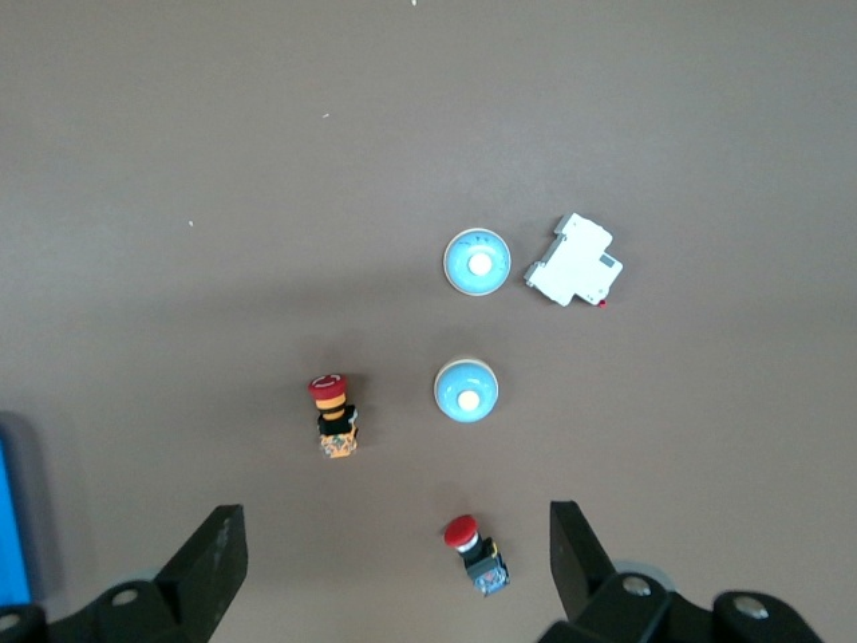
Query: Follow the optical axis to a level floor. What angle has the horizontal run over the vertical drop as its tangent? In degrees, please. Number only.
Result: 10
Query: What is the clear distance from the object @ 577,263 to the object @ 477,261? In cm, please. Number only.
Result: 1.5
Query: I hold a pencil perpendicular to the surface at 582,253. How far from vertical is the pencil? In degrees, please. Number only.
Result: 1
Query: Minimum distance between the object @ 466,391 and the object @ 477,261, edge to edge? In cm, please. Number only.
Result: 6.5
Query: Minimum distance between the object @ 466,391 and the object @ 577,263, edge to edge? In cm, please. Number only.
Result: 8.6
